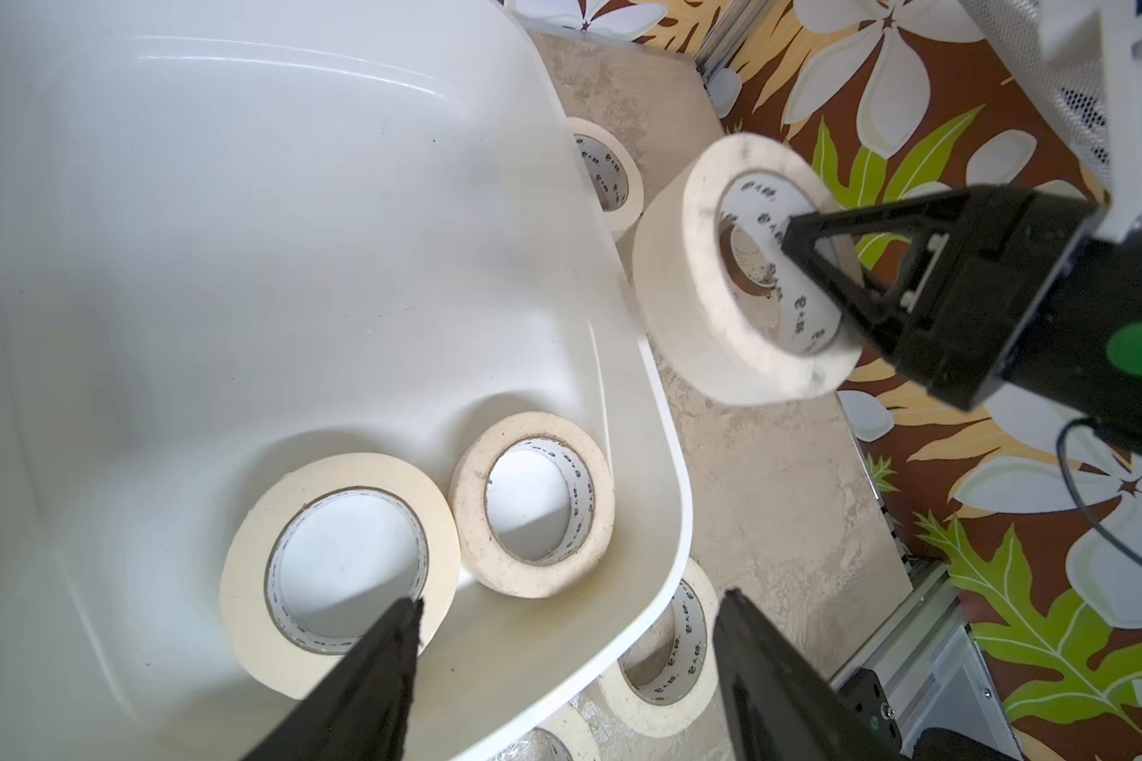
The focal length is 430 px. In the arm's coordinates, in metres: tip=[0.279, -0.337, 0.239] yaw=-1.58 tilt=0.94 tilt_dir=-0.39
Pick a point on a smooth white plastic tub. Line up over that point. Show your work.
Smooth white plastic tub: at (293, 255)
Where the gripper would land: (434, 585)
Gap right in the image ≈ -0.113 m
Gap up in the image ≈ 0.201 m
Image right, in the arm's axes = (cos(yaw), sin(yaw)) = (cos(-1.58), sin(-1.58)) = (-0.009, -1.000)
Image up, in the arm's axes = (-sin(yaw), cos(yaw)) = (1.000, -0.009)
Move = gap right × image right + gap up × image up = -0.113 × (-0.009, -1.000) + 0.201 × (1.000, -0.009) = (0.202, 0.111) m
Target = tip + move = (0.279, -0.337) + (0.202, 0.111) = (0.481, -0.226) m
Length of the move = √(0.202² + 0.111²) = 0.230 m
Already lined up (within 0.02 m)? 0.230 ≥ 0.02, so no
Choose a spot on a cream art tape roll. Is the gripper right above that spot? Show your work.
Cream art tape roll: at (750, 183)
Where the gripper would land: (434, 585)
Gap right in the image ≈ 0.093 m
Gap up in the image ≈ 0.164 m
Image right, in the arm's axes = (cos(yaw), sin(yaw)) = (cos(-1.58), sin(-1.58)) = (-0.009, -1.000)
Image up, in the arm's axes = (-sin(yaw), cos(yaw)) = (1.000, -0.009)
Move = gap right × image right + gap up × image up = 0.093 × (-0.009, -1.000) + 0.164 × (1.000, -0.009) = (0.163, -0.094) m
Target = tip + move = (0.279, -0.337) + (0.163, -0.094) = (0.442, -0.431) m
Length of the move = √(0.163² + (-0.094)²) = 0.188 m
Lined up (within 0.02 m)? 0.188 ≥ 0.02, so no
